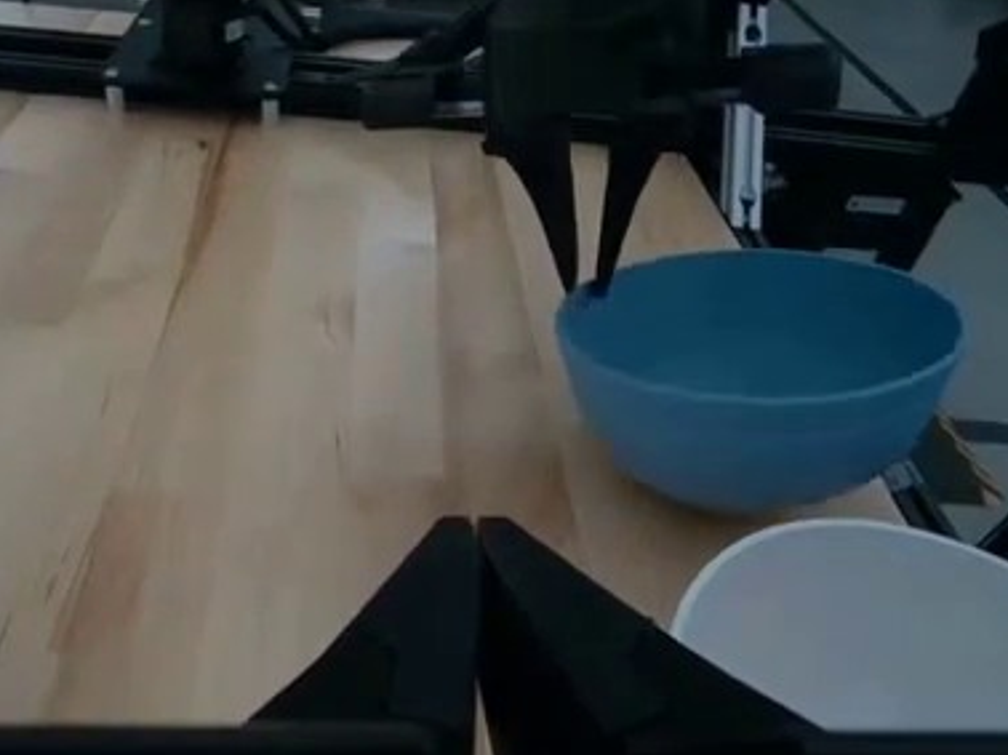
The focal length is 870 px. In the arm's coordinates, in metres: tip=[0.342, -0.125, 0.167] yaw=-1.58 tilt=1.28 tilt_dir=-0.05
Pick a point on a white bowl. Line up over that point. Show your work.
White bowl: pixel (889, 630)
Going straight down, the gripper lands: below the picture
Gap right in the picture ~ 0.156 m
Gap up in the picture ~ 0.098 m
Picture right, in the arm's axes = (cos(yaw), sin(yaw)) = (cos(-1.58), sin(-1.58)) = (-0.009, -1.000)
Picture up, in the arm's axes = (-sin(yaw), cos(yaw)) = (1.000, -0.009)
Move = gap right * picture right + gap up * picture up = 0.156 * (-0.009, -1.000) + 0.098 * (1.000, -0.009) = (0.097, -0.157) m
New position = tip + move = (0.342, -0.125) + (0.097, -0.157) = (0.439, -0.282) m
Distance to move = sqrt(0.097**2 + (-0.157)**2) = 0.185 m
Lined up already (within 0.02 m)? 0.185 >= 0.02, so no
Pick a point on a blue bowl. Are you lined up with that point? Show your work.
Blue bowl: pixel (758, 358)
Going straight down, the gripper lands: below the picture
Gap right in the picture ~ 0.168 m
Gap up in the picture ~ 0.257 m
Picture right, in the arm's axes = (cos(yaw), sin(yaw)) = (cos(-1.58), sin(-1.58)) = (-0.009, -1.000)
Picture up, in the arm's axes = (-sin(yaw), cos(yaw)) = (1.000, -0.009)
Move = gap right * picture right + gap up * picture up = 0.168 * (-0.009, -1.000) + 0.257 * (1.000, -0.009) = (0.255, -0.170) m
New position = tip + move = (0.342, -0.125) + (0.255, -0.170) = (0.597, -0.295) m
Distance to move = sqrt(0.255**2 + (-0.170)**2) = 0.306 m
Lined up (within 0.02 m)? 0.306 >= 0.02, so no
